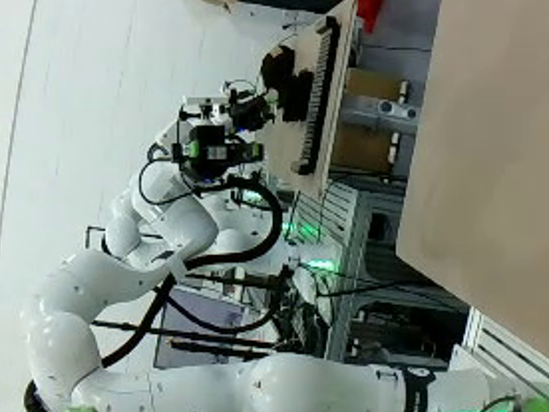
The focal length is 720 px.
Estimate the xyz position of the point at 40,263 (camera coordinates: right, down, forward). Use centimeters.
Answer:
(-178.1, 43.6, 528.1)

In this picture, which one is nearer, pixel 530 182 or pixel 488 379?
pixel 530 182

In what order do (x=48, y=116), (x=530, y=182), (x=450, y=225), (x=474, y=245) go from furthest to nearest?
(x=48, y=116), (x=450, y=225), (x=474, y=245), (x=530, y=182)

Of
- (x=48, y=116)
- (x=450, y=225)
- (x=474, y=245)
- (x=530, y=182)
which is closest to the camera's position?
(x=530, y=182)

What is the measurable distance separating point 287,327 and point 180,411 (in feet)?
5.069

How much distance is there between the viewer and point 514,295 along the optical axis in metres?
0.820

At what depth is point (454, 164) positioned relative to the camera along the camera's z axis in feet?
3.527

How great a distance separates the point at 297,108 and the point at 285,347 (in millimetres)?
845

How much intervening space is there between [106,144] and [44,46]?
88.1cm

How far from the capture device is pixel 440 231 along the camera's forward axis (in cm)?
108.7

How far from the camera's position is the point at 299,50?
8.946 ft

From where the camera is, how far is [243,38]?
213.17 inches

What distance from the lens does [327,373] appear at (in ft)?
3.387

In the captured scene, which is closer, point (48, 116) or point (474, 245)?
point (474, 245)

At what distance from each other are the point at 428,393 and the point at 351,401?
131 millimetres

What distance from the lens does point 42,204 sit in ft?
17.201

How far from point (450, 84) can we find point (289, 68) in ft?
5.864

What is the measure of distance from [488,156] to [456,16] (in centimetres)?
31.5

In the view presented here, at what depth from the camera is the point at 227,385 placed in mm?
1029

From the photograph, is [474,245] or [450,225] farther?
[450,225]

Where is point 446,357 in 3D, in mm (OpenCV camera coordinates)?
(660, 580, 2670)

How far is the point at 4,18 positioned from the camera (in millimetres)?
5066

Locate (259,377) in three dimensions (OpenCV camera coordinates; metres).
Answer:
(-0.022, 0.247, 1.021)
